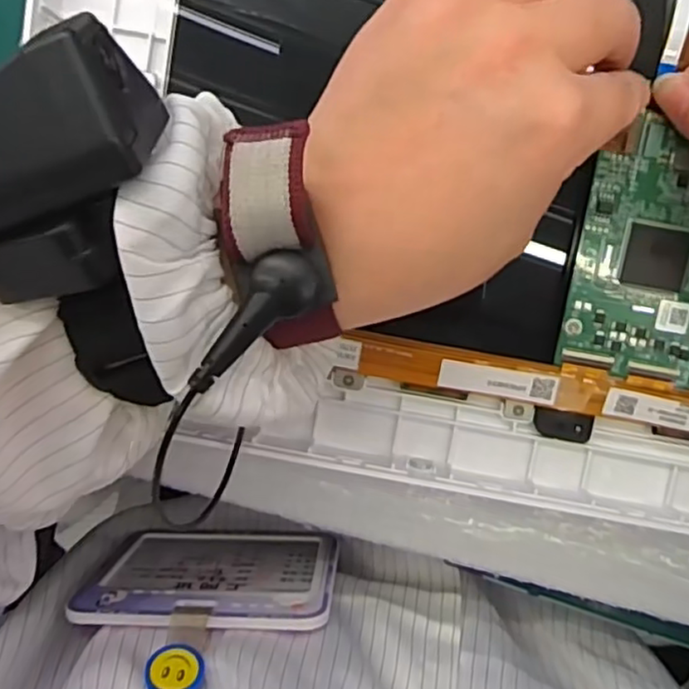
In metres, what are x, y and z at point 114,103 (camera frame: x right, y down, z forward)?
(-0.048, -0.050, 0.139)

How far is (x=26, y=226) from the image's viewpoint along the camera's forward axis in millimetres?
143

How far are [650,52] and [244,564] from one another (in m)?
0.246

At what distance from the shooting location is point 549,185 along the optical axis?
0.530 feet

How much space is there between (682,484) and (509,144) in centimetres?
15.2

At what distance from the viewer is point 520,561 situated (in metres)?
0.245

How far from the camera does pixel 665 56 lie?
0.212 meters

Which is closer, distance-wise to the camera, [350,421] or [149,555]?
[350,421]

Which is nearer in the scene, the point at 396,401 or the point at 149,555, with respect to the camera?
the point at 396,401

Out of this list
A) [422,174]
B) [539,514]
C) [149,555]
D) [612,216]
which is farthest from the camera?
[149,555]

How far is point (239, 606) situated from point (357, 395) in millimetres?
91

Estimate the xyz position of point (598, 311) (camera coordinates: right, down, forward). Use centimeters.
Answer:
(8.5, -1.1, 22.2)

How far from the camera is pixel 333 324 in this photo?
17.9 centimetres

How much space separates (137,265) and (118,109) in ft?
0.107

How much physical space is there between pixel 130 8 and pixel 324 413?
0.511 feet

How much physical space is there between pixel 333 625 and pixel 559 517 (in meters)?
0.092

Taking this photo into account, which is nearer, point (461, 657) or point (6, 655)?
point (6, 655)

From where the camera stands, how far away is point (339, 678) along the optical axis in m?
0.225

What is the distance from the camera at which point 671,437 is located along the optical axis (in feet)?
0.764

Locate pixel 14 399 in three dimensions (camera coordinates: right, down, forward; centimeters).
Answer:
(-8.4, 1.4, 16.9)

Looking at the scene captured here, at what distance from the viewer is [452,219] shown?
0.161m

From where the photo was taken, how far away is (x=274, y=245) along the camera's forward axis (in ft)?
0.508

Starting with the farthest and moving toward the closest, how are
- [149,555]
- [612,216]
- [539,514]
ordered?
[149,555] → [539,514] → [612,216]
